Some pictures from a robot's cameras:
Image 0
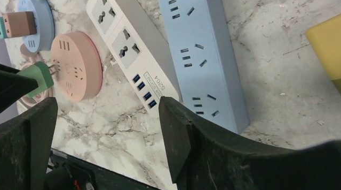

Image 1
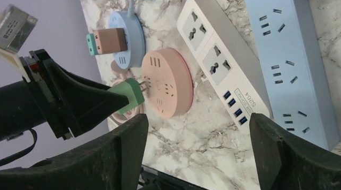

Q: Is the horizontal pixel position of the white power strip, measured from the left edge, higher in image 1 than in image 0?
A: yes
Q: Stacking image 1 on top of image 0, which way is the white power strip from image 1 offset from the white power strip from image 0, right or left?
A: right
